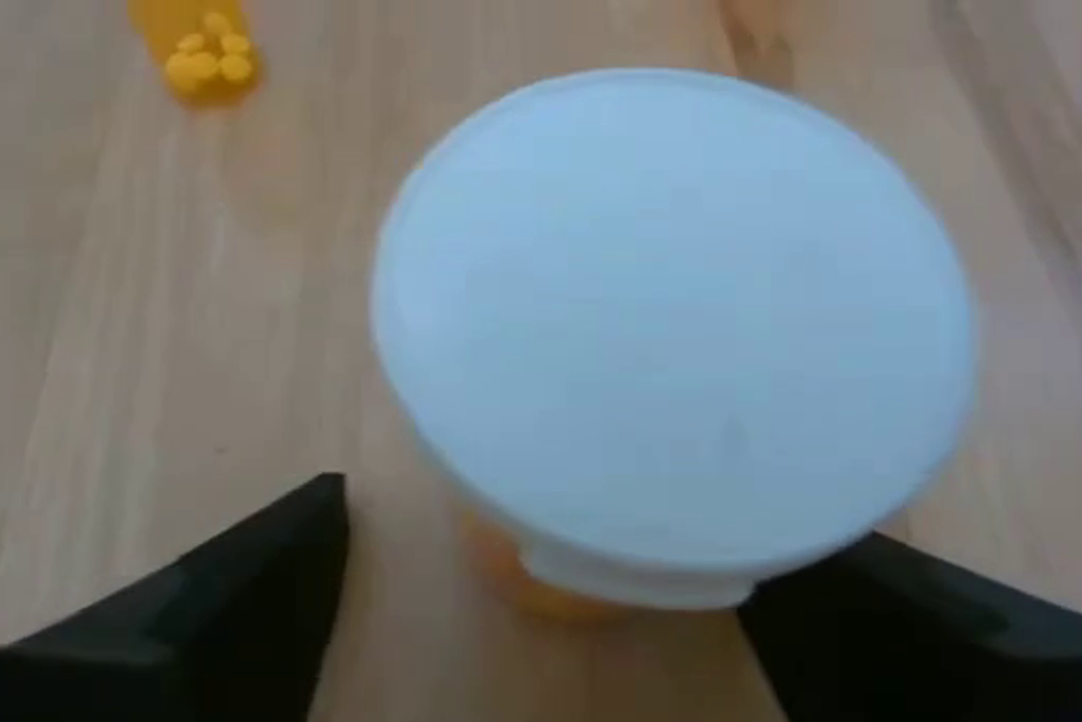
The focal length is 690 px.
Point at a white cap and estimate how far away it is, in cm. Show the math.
Location: (674, 337)
Edges: (494, 103), (852, 540)
Size in pixels = √((852 - 494)² + (540 - 103)²) = 565 px
True size ≈ 4.4 cm
Distance = focal length × true size / size in pixels = 690 × 4.4 / 565 = 5.4 cm
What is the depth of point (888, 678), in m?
0.07
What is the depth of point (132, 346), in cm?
12.6
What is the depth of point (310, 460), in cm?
11.6
